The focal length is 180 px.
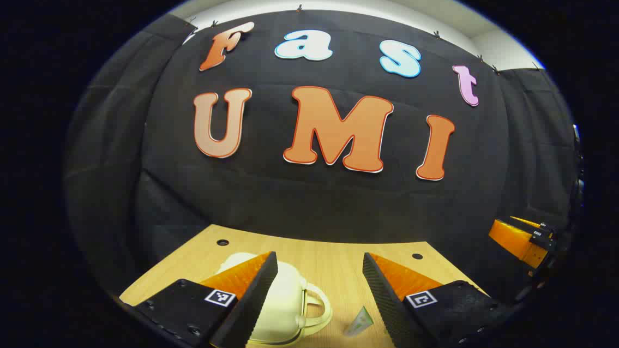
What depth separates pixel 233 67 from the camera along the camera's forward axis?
557 millimetres

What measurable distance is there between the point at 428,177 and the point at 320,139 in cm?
49.9

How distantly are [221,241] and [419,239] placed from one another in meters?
1.01

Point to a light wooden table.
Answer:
(333, 264)

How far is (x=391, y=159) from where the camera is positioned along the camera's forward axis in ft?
2.06

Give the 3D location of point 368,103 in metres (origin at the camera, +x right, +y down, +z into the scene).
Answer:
(0.214, -0.297, 0.571)

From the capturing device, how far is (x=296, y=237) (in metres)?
0.78

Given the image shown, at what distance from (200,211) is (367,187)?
0.84m

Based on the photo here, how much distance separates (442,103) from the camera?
0.53 meters

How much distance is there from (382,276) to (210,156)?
78.1cm

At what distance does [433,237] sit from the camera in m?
0.72

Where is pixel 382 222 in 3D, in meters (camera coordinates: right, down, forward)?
(0.329, 0.251, 0.712)

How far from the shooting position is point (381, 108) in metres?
0.57

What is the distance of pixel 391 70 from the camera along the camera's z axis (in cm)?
52.1

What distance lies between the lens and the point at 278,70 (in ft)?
1.82

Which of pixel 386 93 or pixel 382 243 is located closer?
pixel 386 93
